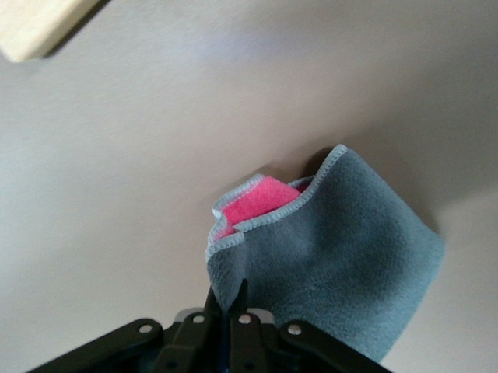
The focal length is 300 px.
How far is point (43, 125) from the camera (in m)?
0.192
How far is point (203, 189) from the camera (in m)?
0.202
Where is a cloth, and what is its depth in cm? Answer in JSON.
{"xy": [343, 259], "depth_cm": 16.5}
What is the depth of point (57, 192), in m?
0.218
